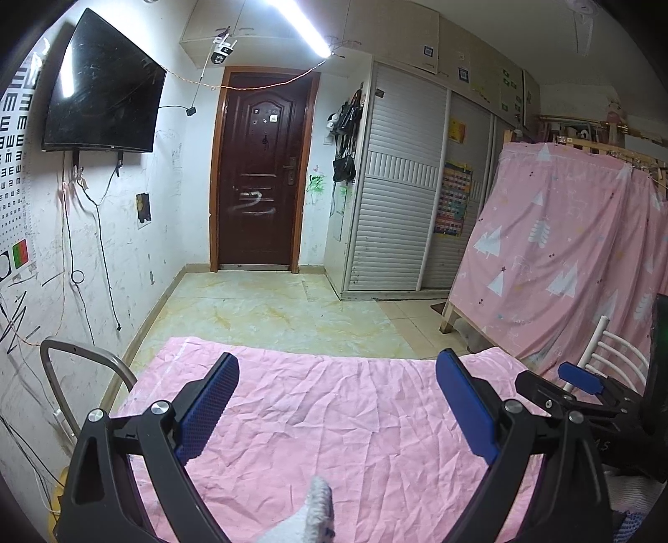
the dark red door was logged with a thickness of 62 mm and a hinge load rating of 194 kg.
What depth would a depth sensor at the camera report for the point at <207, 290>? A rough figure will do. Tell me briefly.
About 202 centimetres.
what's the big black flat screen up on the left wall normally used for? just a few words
watching shows and videos
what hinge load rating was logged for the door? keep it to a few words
194 kg
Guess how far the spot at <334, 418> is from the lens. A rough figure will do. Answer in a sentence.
Its depth is about 26 centimetres.
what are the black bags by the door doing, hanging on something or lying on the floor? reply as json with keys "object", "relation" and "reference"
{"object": "black bags", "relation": "hanging on", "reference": "wall"}
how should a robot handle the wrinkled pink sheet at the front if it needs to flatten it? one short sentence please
pinch it gently near an edge and pull slowly so the fabric doesn't snag or tear.
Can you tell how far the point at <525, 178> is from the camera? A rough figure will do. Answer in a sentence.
It's roughly 122 centimetres from the lens.
